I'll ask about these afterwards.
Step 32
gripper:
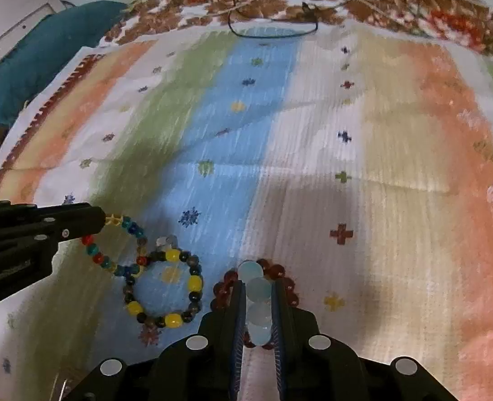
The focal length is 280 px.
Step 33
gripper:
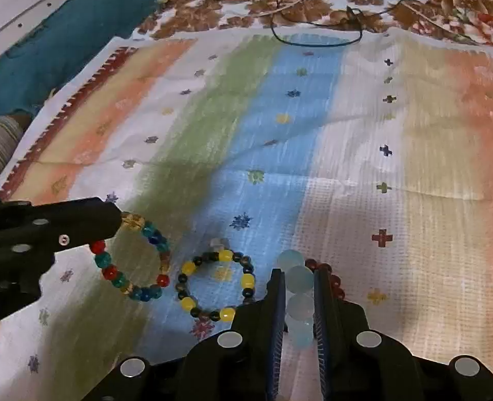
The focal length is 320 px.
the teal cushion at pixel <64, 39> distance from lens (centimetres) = 66.7
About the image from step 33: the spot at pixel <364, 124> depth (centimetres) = 36.7
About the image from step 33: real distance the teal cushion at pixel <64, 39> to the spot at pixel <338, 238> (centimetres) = 84.3
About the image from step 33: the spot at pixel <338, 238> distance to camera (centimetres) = 28.4
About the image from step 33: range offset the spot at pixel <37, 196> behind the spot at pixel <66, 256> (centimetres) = 9.6
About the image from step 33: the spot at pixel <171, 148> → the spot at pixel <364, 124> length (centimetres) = 25.9
